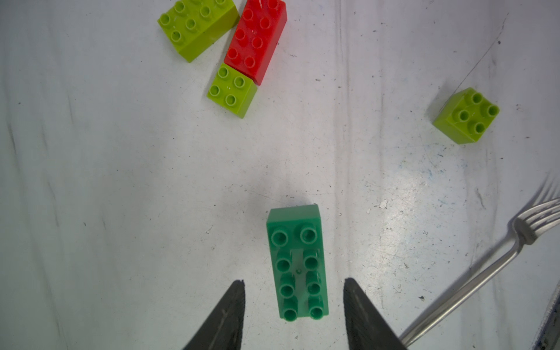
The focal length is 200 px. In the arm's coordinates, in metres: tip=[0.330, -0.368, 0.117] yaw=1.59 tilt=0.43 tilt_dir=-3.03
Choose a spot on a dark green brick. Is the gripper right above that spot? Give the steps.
Dark green brick: at (299, 263)
Where the gripper would land: (291, 264)
Offset right in the image ≈ 0.004 m
Offset up in the image ≈ -0.001 m
Image right, in the arm's axes = (cos(yaw), sin(yaw)) = (cos(1.59), sin(1.59)) = (-0.019, 1.000)
Image up, in the arm's axes = (-sin(yaw), cos(yaw)) = (-1.000, -0.019)
Move = offset right × image right + offset up × image up = 0.004 × (-0.019, 1.000) + (-0.001) × (-1.000, -0.019) = (0.001, 0.004) m
Goal = tip + move = (0.330, -0.368) + (0.001, 0.004) = (0.331, -0.364) m
Distance to move = √(0.001² + 0.004²) = 0.004 m
Lined up (within 0.02 m)? 0.004 < 0.02, so yes
